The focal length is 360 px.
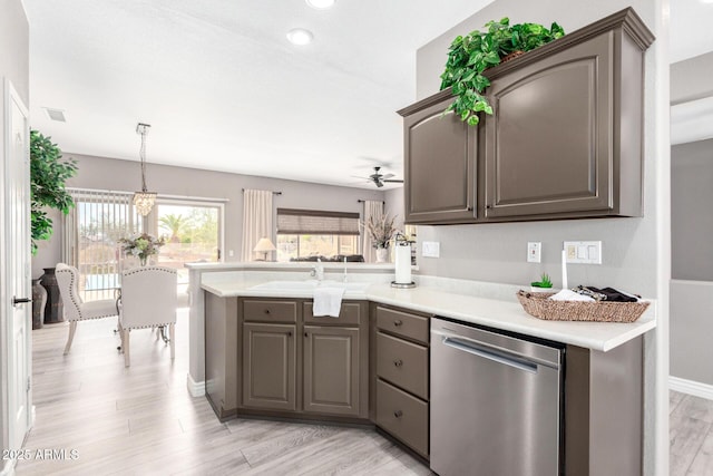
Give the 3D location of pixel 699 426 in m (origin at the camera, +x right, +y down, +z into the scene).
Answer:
(2.36, 1.30, 2.49)

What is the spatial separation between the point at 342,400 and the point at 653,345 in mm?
1691

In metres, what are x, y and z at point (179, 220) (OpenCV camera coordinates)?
(-3.27, -0.33, 6.68)

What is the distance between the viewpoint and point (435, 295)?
227 cm

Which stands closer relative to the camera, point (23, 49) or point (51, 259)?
point (23, 49)

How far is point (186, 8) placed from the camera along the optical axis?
2.21m

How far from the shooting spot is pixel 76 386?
307 cm

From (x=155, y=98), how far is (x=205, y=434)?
9.97 feet

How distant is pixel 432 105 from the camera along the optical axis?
223 cm

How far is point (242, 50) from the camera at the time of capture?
2.67 meters

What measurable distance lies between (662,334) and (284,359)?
2.04m

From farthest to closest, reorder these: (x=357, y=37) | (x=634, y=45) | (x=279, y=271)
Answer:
(x=279, y=271) > (x=357, y=37) > (x=634, y=45)

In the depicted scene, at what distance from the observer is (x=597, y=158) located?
1.50m

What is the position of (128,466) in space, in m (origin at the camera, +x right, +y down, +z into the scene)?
(-1.26, 1.26, 2.00)

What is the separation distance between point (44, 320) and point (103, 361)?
8.02 feet

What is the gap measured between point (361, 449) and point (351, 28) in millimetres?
2678

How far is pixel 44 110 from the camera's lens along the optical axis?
3824 mm

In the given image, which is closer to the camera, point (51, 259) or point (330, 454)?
point (330, 454)

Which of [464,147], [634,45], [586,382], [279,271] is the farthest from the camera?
[279,271]

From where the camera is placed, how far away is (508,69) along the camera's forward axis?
5.97 feet

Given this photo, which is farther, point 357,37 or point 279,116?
point 279,116

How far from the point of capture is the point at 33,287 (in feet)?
16.7

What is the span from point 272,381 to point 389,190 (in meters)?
7.48
